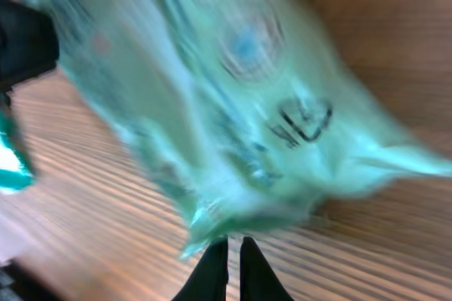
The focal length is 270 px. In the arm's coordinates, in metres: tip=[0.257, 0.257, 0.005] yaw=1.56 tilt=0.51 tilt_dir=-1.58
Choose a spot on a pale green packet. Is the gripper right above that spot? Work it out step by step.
Pale green packet: at (218, 84)
Spot straight below the gripper: (256, 218)
Error right in the image ≈ -0.009 m
Error up in the image ≈ 0.056 m
Image right, in the arm's axes = (cos(yaw), sin(yaw)) = (cos(1.56), sin(1.56)) = (0.011, 1.000)
Image up, in the arm's axes = (-sin(yaw), cos(yaw)) = (-1.000, 0.011)
Move = error right * image right + error up * image up = -0.009 * (0.011, 1.000) + 0.056 * (-1.000, 0.011) = (-0.056, -0.008) m
Target = tip + move = (0.257, 0.257) + (-0.056, -0.008) = (0.201, 0.249) m
Distance to move = sqrt((-0.056)^2 + (-0.008)^2) = 0.057 m
Lined up (within 0.02 m)? 0.057 >= 0.02, so no
